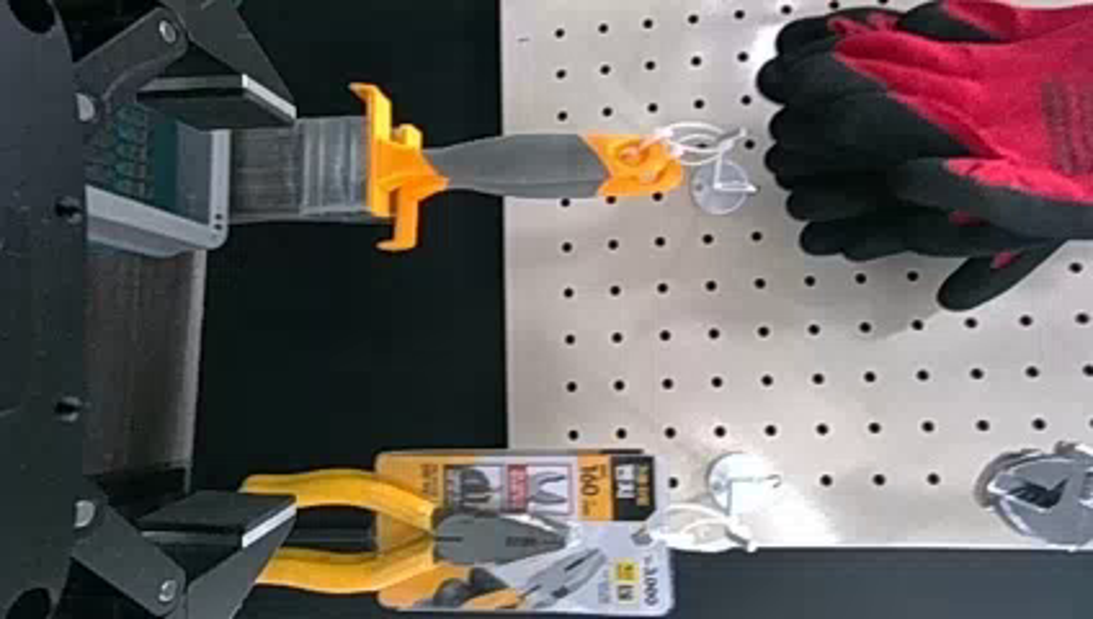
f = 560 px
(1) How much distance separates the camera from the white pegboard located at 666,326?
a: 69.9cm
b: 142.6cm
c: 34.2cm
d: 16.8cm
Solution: c
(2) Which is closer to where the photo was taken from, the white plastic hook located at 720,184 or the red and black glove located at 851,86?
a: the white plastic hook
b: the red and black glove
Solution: b
